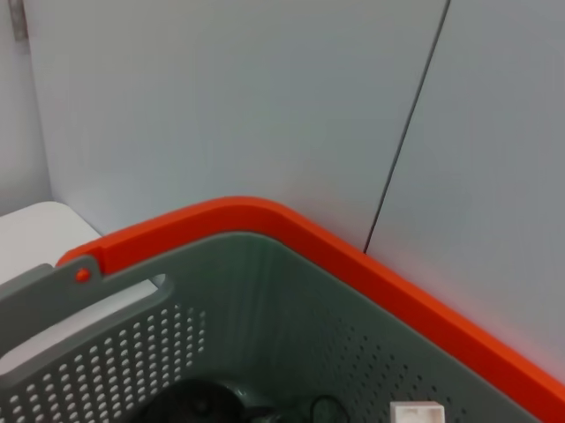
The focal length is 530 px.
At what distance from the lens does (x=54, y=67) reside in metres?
0.516

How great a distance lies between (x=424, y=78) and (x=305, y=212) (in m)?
0.130

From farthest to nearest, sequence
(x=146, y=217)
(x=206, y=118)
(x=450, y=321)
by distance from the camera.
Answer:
(x=146, y=217), (x=206, y=118), (x=450, y=321)

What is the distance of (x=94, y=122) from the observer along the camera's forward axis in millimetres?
511

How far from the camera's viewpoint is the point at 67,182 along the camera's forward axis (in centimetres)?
60.8

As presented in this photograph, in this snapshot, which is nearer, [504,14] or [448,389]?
[504,14]

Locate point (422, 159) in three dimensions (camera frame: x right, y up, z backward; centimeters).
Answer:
(7.4, 2.9, -29.5)

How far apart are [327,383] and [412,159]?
0.609ft

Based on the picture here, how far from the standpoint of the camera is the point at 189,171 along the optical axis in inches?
17.41

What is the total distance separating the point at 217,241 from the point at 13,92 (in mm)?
343

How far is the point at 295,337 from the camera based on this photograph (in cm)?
39.5

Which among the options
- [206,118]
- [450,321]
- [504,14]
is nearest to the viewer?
[504,14]

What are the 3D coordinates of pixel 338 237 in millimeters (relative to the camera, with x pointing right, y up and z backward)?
(34, -16, -360)

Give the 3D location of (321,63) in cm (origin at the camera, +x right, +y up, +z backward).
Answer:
(2.0, 8.8, -31.4)

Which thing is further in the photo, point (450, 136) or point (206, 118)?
point (206, 118)

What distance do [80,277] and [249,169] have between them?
5.69 inches

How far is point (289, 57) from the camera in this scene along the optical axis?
1.075 ft

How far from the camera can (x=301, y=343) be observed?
39.2cm

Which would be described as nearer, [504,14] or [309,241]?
[504,14]

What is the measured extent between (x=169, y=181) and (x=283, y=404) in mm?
210

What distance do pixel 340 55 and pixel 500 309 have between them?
16.8cm

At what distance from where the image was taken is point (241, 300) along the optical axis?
39.7 cm

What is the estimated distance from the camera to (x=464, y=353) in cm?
30.2
